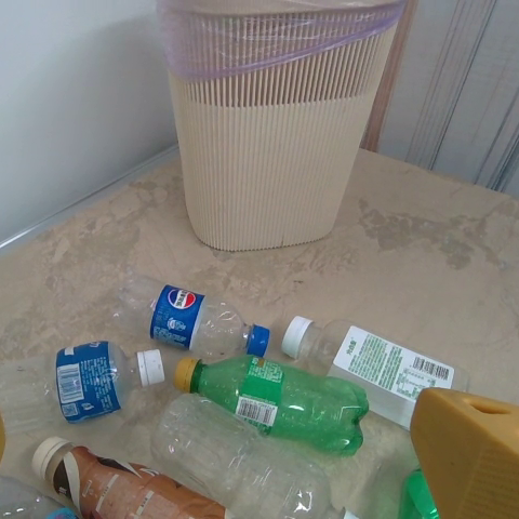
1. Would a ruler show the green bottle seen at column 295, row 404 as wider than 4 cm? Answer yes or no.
Yes.
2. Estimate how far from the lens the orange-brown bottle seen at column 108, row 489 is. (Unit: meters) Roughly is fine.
0.29 m.
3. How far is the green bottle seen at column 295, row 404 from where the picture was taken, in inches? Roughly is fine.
13 in.
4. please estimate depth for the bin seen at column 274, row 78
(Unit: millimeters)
390 mm.
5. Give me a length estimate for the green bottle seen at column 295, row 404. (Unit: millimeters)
154 mm.
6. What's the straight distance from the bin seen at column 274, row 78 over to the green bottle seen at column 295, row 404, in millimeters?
288 mm.
